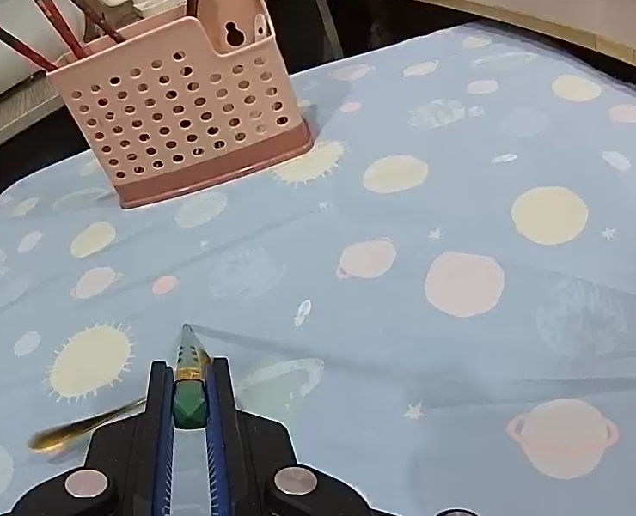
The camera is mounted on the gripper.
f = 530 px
Prompt: Camera distance of the green chopstick seen at column 189, row 410? (in mm)
Response: It's 113 mm away.

Prompt: Given pixel column 36, row 69 and pixel column 198, row 295, return the one farther from the camera.
Response: It would be pixel column 36, row 69.

Prompt: Under 420 mm from the camera, pixel column 7, row 109?
Response: Nope

Prompt: How far does pixel column 58, row 330 lie from the point of view of this shot? (in mm)
Response: Estimated at 356 mm.

Prompt: Find the depth of pixel column 539, row 71. (in mm)
Response: Estimated at 449 mm.

Prompt: Is pixel column 512, row 393 located more distant from the camera compared to pixel column 439, row 52?
Response: Nope

